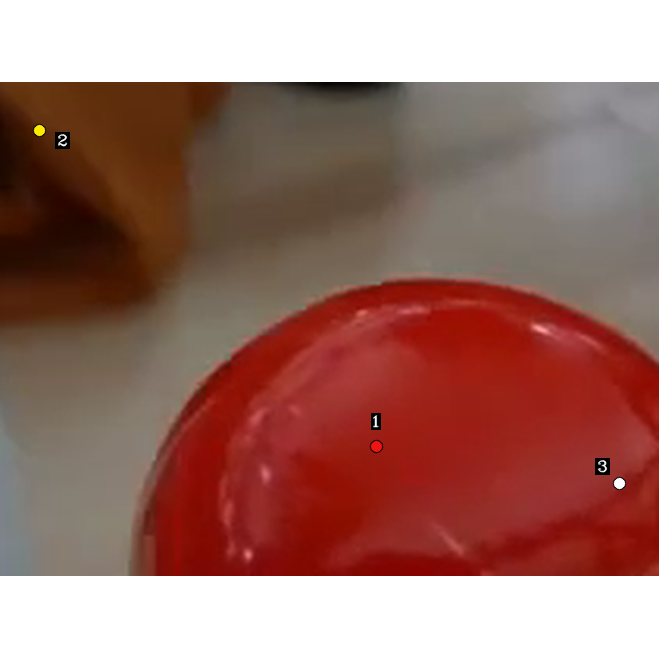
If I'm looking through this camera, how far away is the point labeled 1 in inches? 2.8 inches
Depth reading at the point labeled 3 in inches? 2.8 inches
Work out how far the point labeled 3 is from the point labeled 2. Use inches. 8.4 inches
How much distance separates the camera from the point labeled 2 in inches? 10.1 inches
